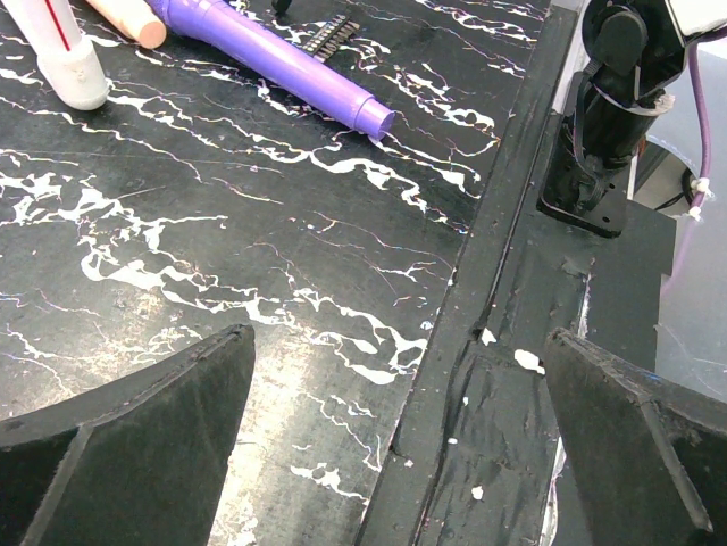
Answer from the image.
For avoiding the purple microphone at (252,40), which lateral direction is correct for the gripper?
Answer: Right
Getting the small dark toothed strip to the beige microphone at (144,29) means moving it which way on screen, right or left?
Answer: Left
